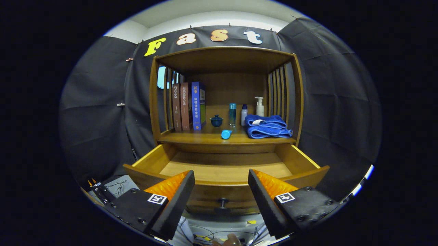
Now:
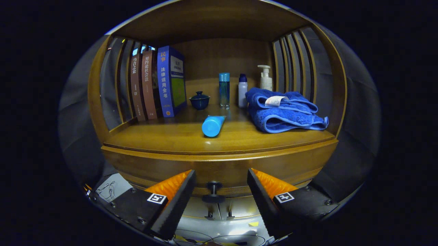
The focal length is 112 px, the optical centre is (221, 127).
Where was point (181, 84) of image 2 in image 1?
[204, 108]
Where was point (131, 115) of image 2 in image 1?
[172, 126]
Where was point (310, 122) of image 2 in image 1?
[277, 133]
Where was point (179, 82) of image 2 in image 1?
[203, 106]
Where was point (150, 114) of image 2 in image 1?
[184, 126]
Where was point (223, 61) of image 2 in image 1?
[232, 93]
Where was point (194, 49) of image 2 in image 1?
[212, 82]
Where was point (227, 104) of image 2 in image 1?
[233, 123]
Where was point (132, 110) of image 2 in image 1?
[172, 123]
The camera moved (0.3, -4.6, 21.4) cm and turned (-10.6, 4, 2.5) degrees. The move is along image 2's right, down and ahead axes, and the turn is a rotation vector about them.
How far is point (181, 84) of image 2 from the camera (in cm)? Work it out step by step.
Match in image 1: (204, 108)
Lens distortion: too large to triangulate
Estimated depth ≈ 38.5 cm
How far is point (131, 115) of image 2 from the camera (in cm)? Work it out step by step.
Match in image 1: (172, 126)
Lens distortion: too large to triangulate
Estimated depth ≈ 27.0 cm
